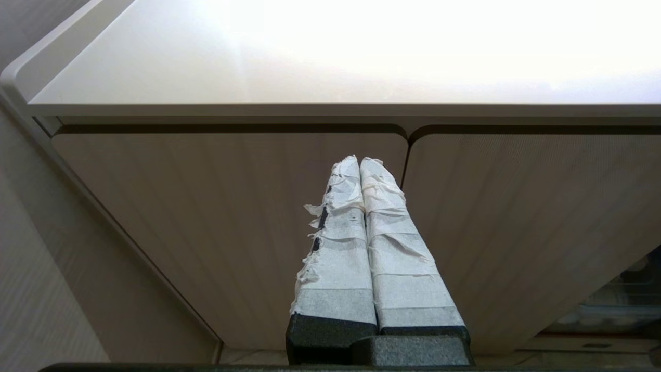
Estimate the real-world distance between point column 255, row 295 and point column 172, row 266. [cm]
17.6

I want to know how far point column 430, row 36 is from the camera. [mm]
403

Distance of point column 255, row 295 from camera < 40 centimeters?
No

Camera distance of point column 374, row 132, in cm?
35.5

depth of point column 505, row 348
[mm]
932

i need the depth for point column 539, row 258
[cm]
54.9

